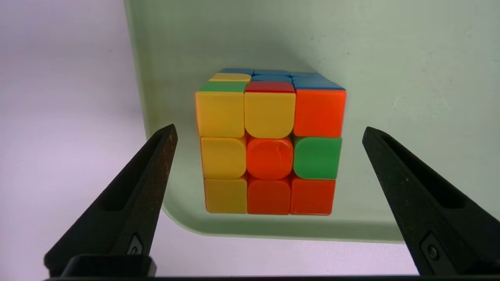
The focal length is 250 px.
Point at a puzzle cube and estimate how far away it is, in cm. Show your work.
Pixel: (269, 156)
Edges: (246, 158), (292, 158)
Size in the image = 292 - 246 = 46 px
Actual size ~ 1.8 cm
Distance = focal length * actual size / size in the image = 250 * 1.8 / 46 = 9.8 cm
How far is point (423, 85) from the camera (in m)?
0.142
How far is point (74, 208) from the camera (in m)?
0.188
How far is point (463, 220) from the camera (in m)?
0.070
